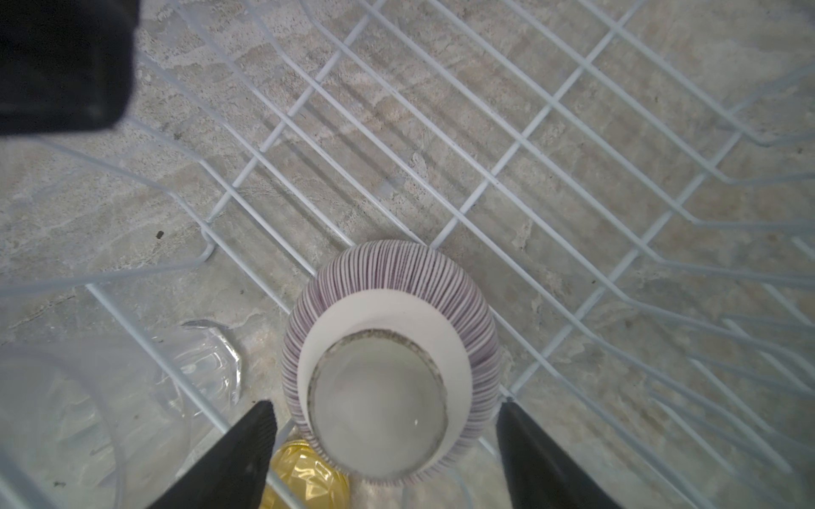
What is the depth value of the small purple-striped bowl @ (392, 356)? Round it. Answer in a sentence. -> The small purple-striped bowl @ (392, 356) is at a depth of 0.10 metres.
Please check if the small purple-striped bowl @ (392, 356)'s width goes beyond 0.05 metres. -> Yes.
